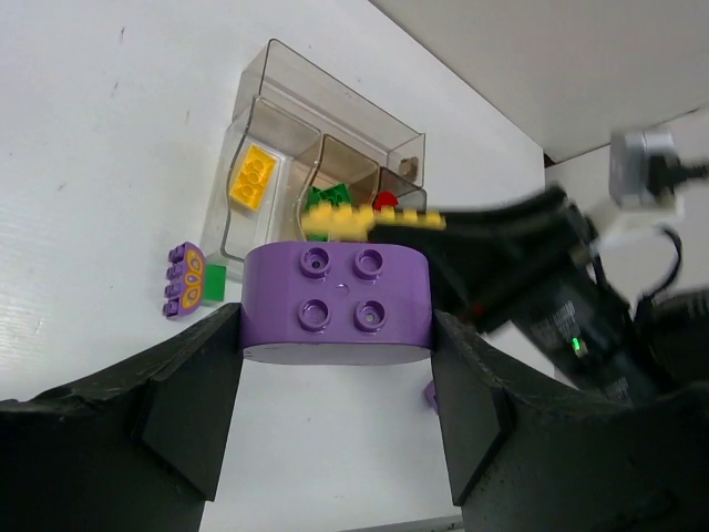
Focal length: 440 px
[request] Is the distance from the camera to the surface at (408, 22) smaller than the distance from the camera to the surface at (23, 132)? Write 1 for yes and 0 for no.
[reply] 0
[request] Is the distance from the camera to the surface at (550, 193) smaller than the distance from the camera to the surface at (443, 395)? Write 1 for yes and 0 for no.
[reply] 0
[request] Is the distance from the camera to the surface at (355, 205) smaller than the distance from the camera to the surface at (63, 208)? Write 1 for yes and 0 for no.
[reply] 0
[request] Estimate, in the real 3D scene, the distance from the surface at (63, 208) to the surface at (23, 132). Reply in plain English.
[reply] The estimated distance from the surface at (23, 132) to the surface at (63, 208) is 2.5 inches.
[request] Quick one: depth of the surface at (403, 505)? Reply in plain English.
[reply] The estimated depth of the surface at (403, 505) from the camera is 20.1 inches.
[request] Measure the surface at (408, 22) to the surface at (403, 505), straight line. Reply in plain English.
[reply] The distance separating the surface at (408, 22) and the surface at (403, 505) is roughly 27.1 inches.
[request] How far is the surface at (550, 193) to the surface at (443, 395)? Reply in plain English.
[reply] The surface at (443, 395) lies at a distance from the surface at (550, 193) of about 7.9 inches.
